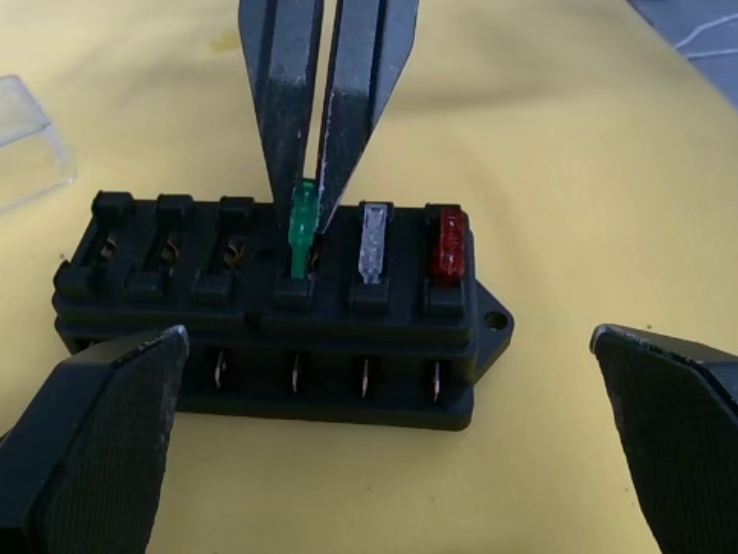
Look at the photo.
1. What's the depth of the surface at 401,275 in this frame? (Unit: cm) Just the number.
12.4
2. Tell me how far into the scene the surface at 137,515 sits, measured from the camera. (Unit: cm) Just the number.
7.5
3. Need depth of the surface at 539,298 from the camera. (Unit: cm) Just the number.
15.1
4. The surface at 145,534 to the surface at 481,452, how far? (Unit: cm) Just the number.
7.2
5. How far off is the surface at 375,371 from whoever took this picture? (Unit: cm) Just the number.
12.6
6. I want to know how far the surface at 250,48 is from the camera. (Unit: cm) Just the number.
12.2
7. Tell me the distance from the viewpoint to the surface at 145,534. (Unit: cm) Just the number.
7.7
